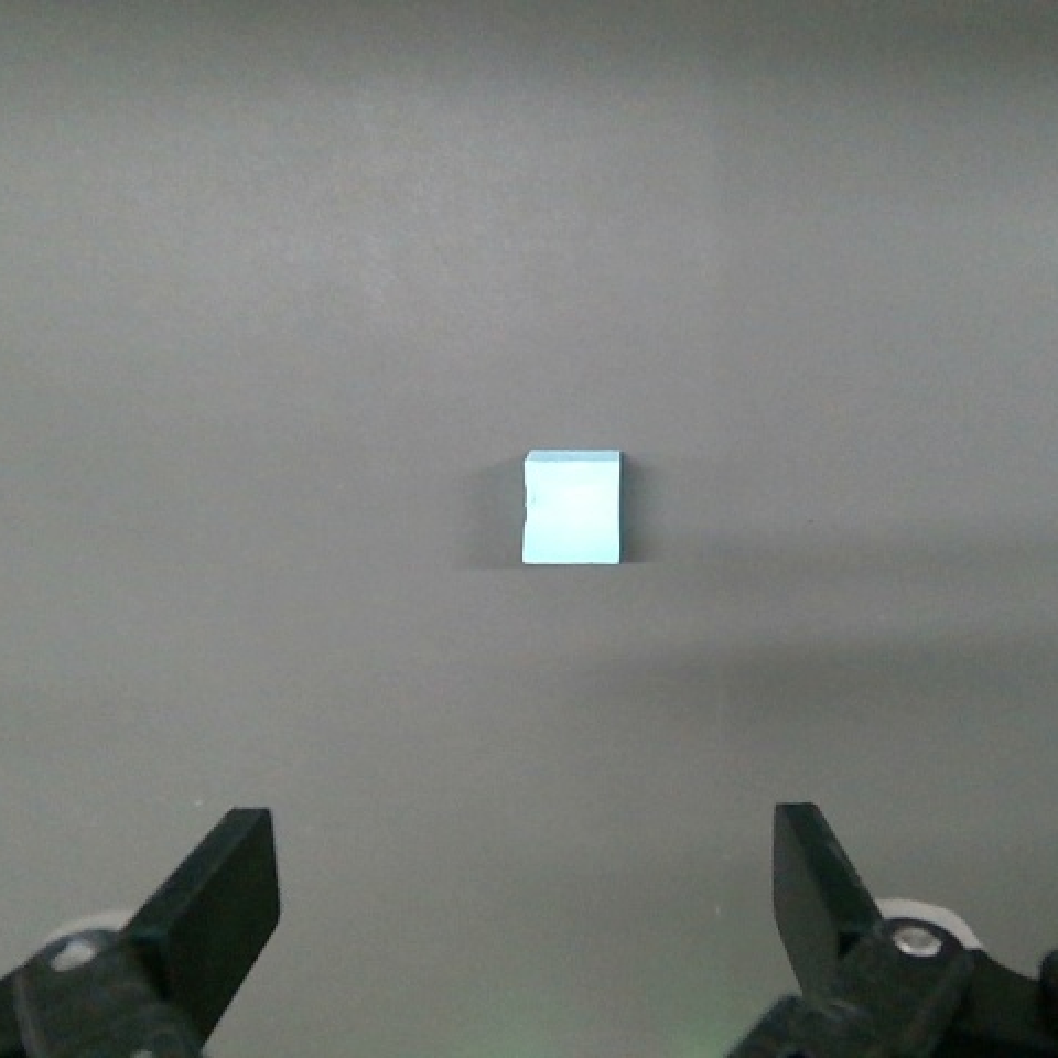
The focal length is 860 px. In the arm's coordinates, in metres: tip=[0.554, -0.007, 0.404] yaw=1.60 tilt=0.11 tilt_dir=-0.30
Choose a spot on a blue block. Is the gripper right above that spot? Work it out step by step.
Blue block: at (571, 486)
Spot straight below the gripper: (584, 535)
Error right in the picture ≈ -0.007 m
Error up in the picture ≈ 0.028 m
Picture right, in the arm's axes = (cos(yaw), sin(yaw)) = (cos(1.60), sin(1.60)) = (-0.029, 1.000)
Picture up, in the arm's axes = (-sin(yaw), cos(yaw)) = (-1.000, -0.029)
Move = error right · picture right + error up · picture up = -0.007 · (-0.029, 1.000) + 0.028 · (-1.000, -0.029) = (-0.028, -0.008) m
Target = tip + move = (0.554, -0.007) + (-0.028, -0.008) = (0.526, -0.015) m
Length of the move = √((-0.028)² + (-0.008)²) = 0.029 m
Lined up (within 0.02 m)? 0.029 ≥ 0.02, so no
